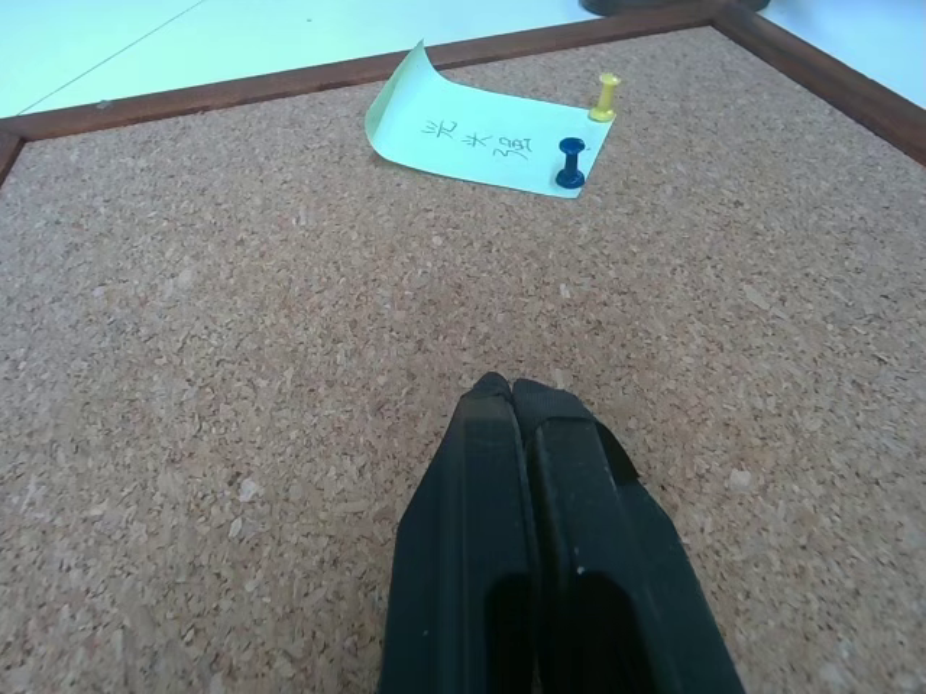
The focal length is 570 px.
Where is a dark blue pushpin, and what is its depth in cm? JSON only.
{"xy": [570, 177], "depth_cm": 15.9}
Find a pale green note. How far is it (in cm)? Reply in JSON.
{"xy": [431, 123], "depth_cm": 18.7}
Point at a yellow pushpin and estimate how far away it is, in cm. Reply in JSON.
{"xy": [602, 112], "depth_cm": 18.2}
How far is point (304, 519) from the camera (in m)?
0.099
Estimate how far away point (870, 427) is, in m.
0.103
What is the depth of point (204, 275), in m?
0.145
